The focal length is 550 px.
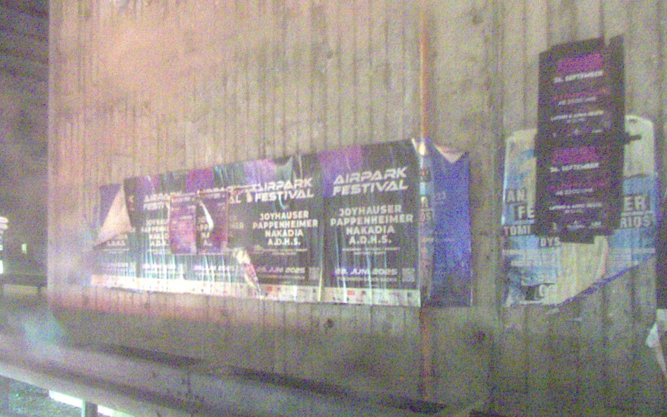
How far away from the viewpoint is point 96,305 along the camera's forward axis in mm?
4273

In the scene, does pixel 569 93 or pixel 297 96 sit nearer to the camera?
pixel 569 93

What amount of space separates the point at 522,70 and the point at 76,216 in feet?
11.9

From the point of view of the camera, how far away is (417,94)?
2.89 m

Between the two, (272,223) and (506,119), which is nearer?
(506,119)

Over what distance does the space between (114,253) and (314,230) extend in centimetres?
195

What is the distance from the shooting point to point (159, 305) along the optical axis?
3.86 meters

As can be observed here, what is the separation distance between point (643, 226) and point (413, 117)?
1112 millimetres

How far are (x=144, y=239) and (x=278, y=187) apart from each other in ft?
4.51

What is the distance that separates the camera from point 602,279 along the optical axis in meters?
2.37

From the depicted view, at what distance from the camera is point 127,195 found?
414 centimetres

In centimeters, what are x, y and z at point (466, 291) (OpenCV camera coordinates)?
(63, 39, 269)

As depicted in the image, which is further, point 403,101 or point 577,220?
point 403,101

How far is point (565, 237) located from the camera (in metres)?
2.47

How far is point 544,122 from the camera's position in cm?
255

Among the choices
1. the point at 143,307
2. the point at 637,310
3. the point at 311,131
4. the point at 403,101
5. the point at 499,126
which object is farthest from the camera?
the point at 143,307

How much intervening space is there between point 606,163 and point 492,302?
0.74 m

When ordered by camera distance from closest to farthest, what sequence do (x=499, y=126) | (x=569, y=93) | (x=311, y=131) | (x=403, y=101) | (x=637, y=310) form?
(x=637, y=310) < (x=569, y=93) < (x=499, y=126) < (x=403, y=101) < (x=311, y=131)

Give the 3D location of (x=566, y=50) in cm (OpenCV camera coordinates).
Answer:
(99, -65, 255)

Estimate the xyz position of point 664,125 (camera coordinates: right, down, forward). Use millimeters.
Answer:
(1265, -305, 2305)

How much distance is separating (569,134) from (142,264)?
2928 millimetres

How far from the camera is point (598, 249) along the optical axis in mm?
2396

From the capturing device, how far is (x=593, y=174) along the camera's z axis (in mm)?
2421
